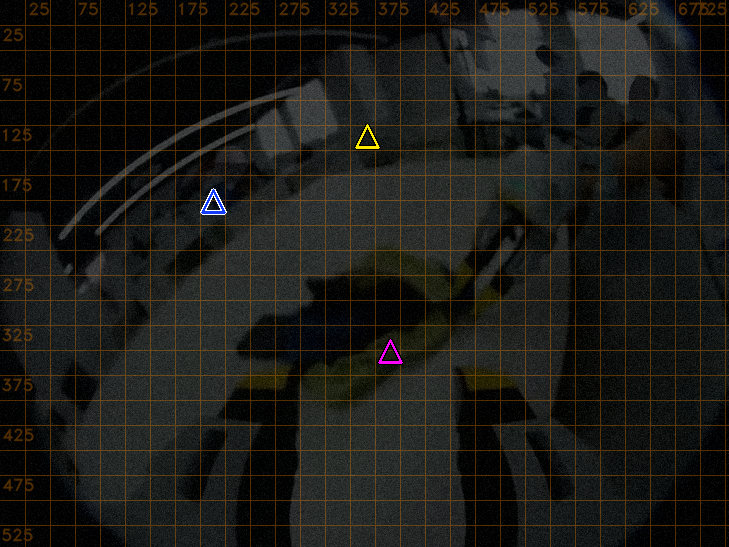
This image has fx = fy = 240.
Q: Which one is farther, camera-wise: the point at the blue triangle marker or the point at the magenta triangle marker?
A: the point at the blue triangle marker
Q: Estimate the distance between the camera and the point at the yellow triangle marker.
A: 324.9 centimetres
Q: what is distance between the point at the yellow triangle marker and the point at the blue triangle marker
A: 235.2 centimetres
